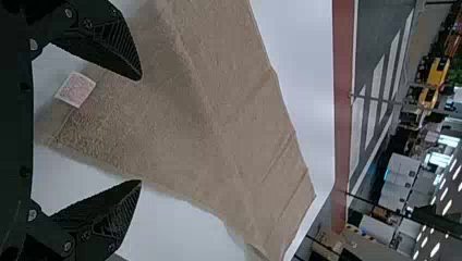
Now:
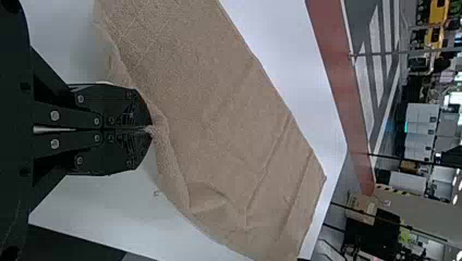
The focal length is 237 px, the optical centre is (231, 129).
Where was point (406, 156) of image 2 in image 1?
[381, 203]
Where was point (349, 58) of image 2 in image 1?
[349, 96]
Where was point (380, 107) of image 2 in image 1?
[367, 150]
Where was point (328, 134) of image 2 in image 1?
[321, 165]
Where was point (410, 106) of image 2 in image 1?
[393, 155]
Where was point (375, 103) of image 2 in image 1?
[363, 146]
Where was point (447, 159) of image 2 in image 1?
[417, 214]
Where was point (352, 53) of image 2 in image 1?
[352, 93]
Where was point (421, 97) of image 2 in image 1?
[405, 150]
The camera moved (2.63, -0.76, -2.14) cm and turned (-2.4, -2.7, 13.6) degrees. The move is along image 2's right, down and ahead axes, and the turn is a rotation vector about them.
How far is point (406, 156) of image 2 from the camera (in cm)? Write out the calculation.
In image 1: (381, 203)
Lens distortion: small
With the camera's turn undone = (381, 203) rotated by (2.4, 2.7, -13.6) degrees = (408, 155)
Shift in x = 408 - 406 = 2 px, too small to triangulate
Depth ≈ 814.4 cm
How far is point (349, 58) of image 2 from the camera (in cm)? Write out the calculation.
In image 1: (349, 96)
Lens distortion: small
With the camera's turn undone = (349, 96) rotated by (2.4, 2.7, -13.6) degrees = (352, 56)
Shift in x = 352 - 349 = 3 px, too small to triangulate
Depth ≈ 346.0 cm
